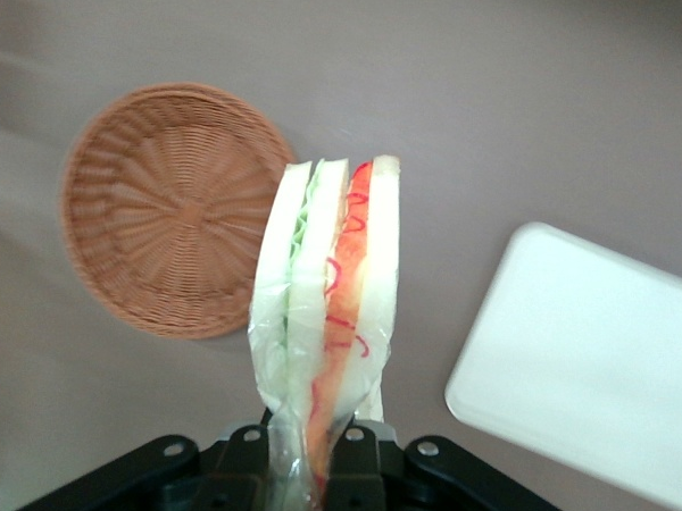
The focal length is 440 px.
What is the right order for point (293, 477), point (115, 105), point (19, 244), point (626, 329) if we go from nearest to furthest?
point (293, 477) → point (115, 105) → point (626, 329) → point (19, 244)

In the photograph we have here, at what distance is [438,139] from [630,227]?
0.258 meters

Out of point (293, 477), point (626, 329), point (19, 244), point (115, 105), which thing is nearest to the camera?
point (293, 477)

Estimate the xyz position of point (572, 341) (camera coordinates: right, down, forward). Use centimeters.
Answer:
(28.9, 10.7, 54.3)

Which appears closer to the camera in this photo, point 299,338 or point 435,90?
point 299,338

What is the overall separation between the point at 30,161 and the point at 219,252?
0.275 meters

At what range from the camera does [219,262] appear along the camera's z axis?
553 millimetres

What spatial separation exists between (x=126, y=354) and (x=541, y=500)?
59.9 centimetres

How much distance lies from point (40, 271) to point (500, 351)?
0.606 meters

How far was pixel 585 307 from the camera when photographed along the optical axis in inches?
21.17

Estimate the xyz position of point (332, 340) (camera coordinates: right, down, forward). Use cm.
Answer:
(-0.2, 2.4, 12.6)

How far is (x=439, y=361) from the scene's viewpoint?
0.559m

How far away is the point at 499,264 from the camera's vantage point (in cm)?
54.2

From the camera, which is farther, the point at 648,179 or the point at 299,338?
the point at 648,179

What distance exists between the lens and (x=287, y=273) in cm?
13.3

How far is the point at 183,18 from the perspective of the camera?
1.779 feet

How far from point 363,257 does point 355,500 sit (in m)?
0.069

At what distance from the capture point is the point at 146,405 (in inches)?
23.27

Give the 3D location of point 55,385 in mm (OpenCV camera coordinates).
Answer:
(-386, 176, 598)

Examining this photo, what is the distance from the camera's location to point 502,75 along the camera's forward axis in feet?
1.712

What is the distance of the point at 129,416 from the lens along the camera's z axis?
0.594 m

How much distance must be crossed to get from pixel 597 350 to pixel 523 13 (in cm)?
42.0
